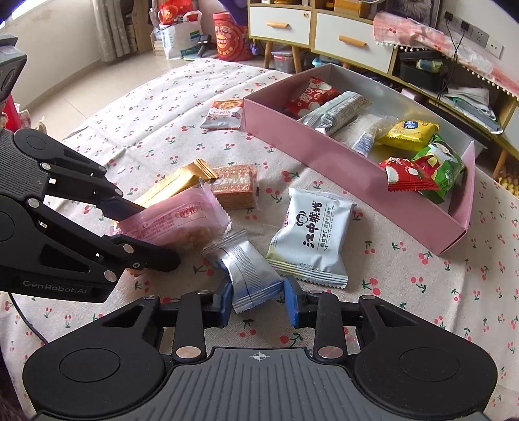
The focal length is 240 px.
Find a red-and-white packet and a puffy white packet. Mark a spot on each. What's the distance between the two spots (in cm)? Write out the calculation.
Red-and-white packet: at (191, 218), depth ≈ 15.9 cm
Puffy white packet: at (305, 249), depth ≈ 17.5 cm
Gap across the image ≈ 8.2 cm
Depth gap = 17.5 - 15.9 = 1.6 cm
Distance = √(gap across the image² + depth gap²) = √(8.2² + 1.6²) = 8.4 cm
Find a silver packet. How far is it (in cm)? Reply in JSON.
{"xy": [256, 282], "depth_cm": 13.1}
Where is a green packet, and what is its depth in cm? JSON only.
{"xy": [438, 160], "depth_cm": 18.5}
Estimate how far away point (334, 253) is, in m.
0.168
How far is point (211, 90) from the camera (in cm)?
34.4
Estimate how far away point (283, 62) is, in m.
1.086
